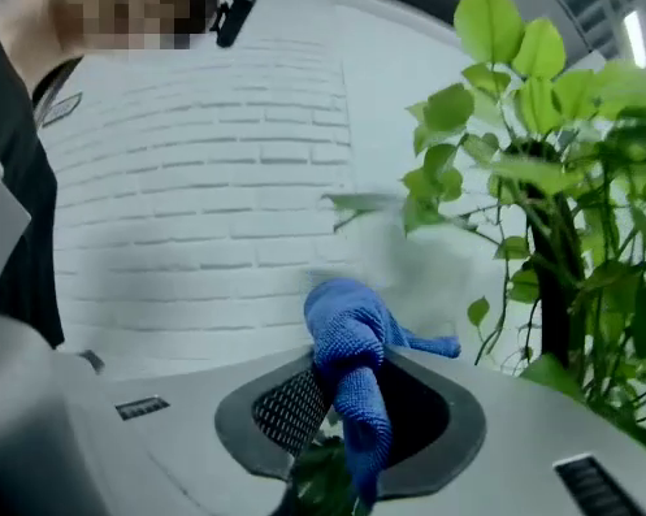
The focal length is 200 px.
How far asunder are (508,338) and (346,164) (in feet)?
2.94

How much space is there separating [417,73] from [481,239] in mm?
815

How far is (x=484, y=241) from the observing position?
552mm

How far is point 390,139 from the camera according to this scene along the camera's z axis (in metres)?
0.54

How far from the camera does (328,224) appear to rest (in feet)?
1.58

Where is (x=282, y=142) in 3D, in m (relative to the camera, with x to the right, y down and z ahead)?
(-0.117, -0.311, 0.488)

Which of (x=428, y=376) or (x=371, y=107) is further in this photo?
(x=371, y=107)

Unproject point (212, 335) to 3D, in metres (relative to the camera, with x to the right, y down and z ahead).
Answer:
(-0.254, 0.177, 0.419)

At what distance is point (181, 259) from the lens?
1.390ft

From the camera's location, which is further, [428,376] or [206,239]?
[206,239]

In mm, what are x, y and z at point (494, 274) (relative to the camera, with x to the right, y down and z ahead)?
(610, 71, 548)

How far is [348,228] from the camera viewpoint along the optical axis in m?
0.49

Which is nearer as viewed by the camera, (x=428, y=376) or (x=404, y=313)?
(x=428, y=376)

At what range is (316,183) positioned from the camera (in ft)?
1.60

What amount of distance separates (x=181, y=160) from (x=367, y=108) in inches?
22.98

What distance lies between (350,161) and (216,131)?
38.6cm

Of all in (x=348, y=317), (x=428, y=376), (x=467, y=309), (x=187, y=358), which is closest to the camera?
(x=428, y=376)

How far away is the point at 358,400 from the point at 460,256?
2.056 feet

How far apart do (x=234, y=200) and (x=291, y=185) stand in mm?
144

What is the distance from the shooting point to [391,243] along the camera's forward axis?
50.1 cm

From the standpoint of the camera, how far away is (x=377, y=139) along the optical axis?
20.99 inches

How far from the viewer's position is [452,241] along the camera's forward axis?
20.91 inches

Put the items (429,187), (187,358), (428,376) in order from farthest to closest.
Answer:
(187,358) → (429,187) → (428,376)
